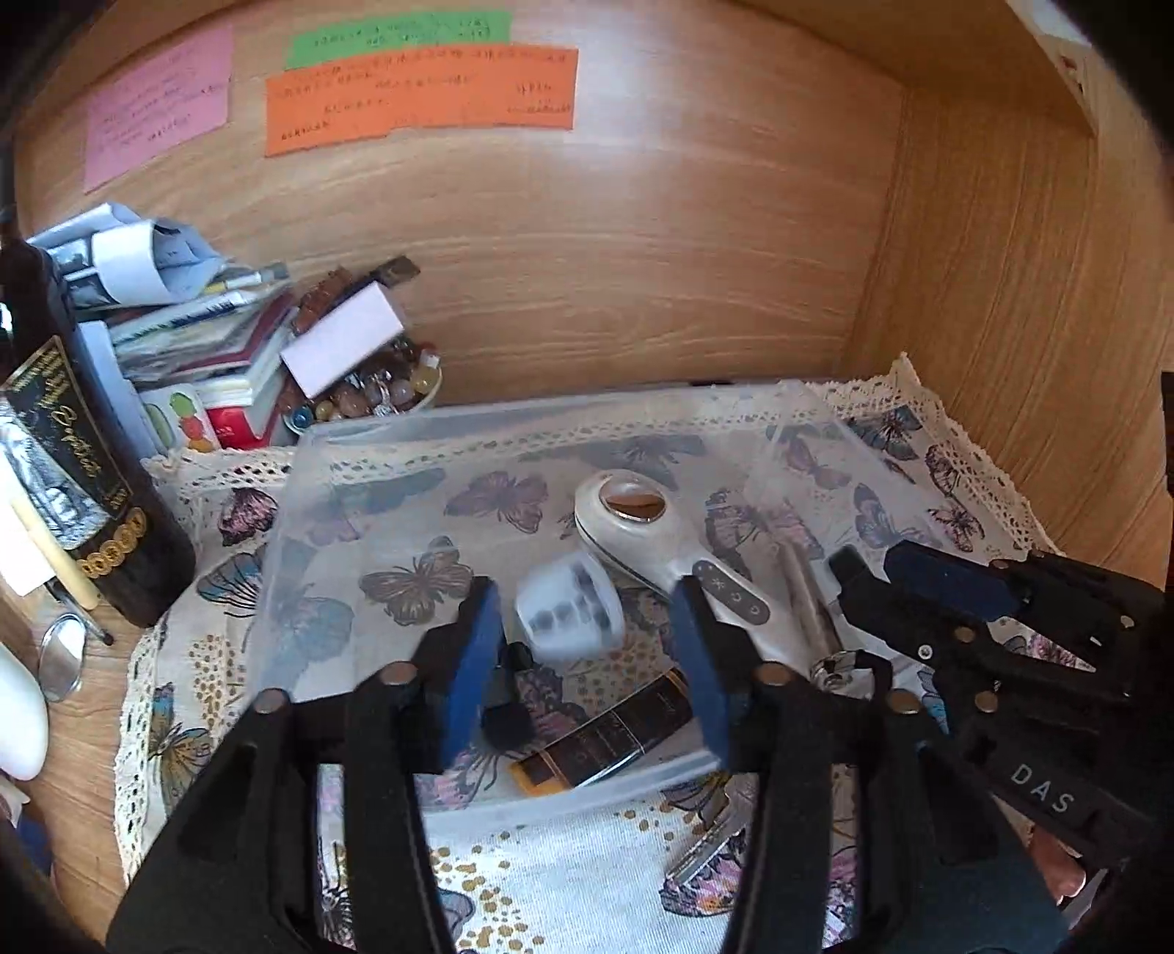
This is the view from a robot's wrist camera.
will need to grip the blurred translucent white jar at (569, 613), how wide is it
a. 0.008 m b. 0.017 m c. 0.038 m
c.
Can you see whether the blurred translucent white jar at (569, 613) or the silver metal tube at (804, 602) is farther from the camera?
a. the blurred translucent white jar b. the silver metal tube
b.
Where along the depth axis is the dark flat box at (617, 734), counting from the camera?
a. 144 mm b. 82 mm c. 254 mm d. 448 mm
a.
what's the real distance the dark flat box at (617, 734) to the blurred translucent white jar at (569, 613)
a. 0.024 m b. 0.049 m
b.
